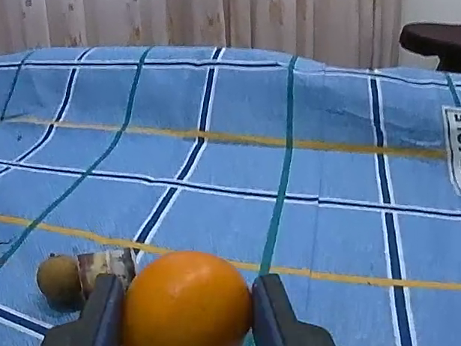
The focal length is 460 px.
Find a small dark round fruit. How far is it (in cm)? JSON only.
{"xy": [59, 286], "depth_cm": 22.6}
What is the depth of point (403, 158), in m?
0.344
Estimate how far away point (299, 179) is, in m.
0.335
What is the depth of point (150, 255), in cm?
26.5
